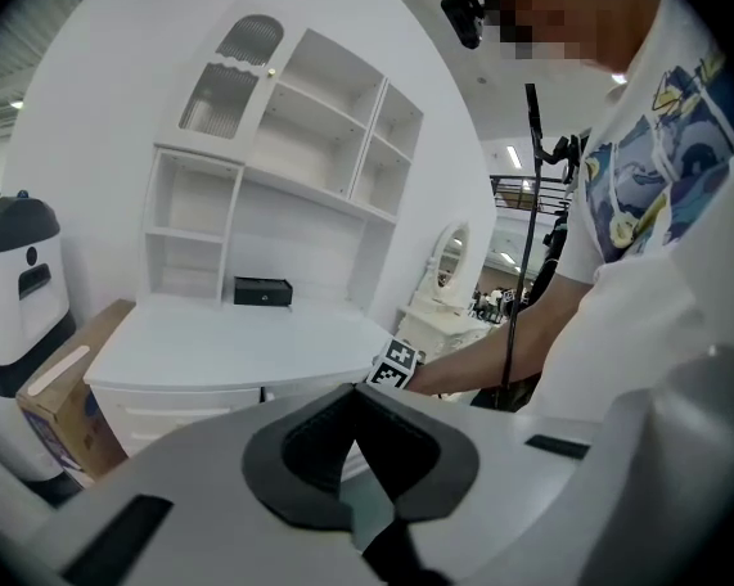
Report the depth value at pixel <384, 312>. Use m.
Approximately 1.340 m.
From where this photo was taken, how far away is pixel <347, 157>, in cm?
About 70.9 cm.
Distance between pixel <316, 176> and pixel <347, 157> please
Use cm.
Looks like 17.1 cm.
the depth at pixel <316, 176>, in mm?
I'd estimate 785 mm.
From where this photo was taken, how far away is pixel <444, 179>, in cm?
The camera is 122.9 cm from pixel <444, 179>.
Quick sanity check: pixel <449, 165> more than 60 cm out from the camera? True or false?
true
